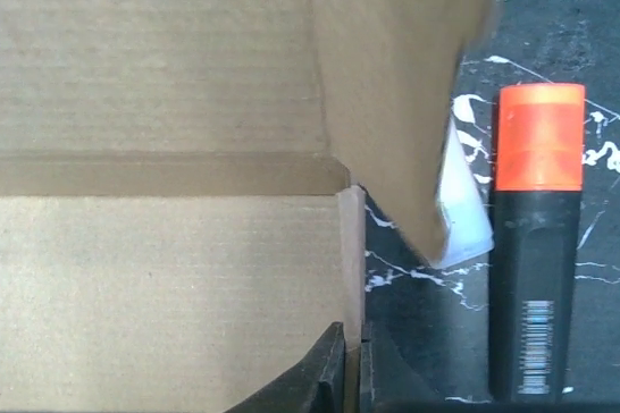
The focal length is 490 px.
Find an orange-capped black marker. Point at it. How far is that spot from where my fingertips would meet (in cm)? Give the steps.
Where the fingertips would meet: at (352, 333), depth ≈ 14.9 cm
Orange-capped black marker: at (536, 199), depth ≈ 15.3 cm
Forward = object depth - fingertip depth = 15.3 - 14.9 = 0.4 cm
Right of the fingertips ≈ 5.7 cm
Down from the fingertips ≈ -4.1 cm
Distance = √(forward² + right² + down²) = √(0.4² + 5.7² + (-4.1)²) = 7.0 cm
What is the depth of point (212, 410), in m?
0.17
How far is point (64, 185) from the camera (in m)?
0.17
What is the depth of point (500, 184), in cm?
15.8
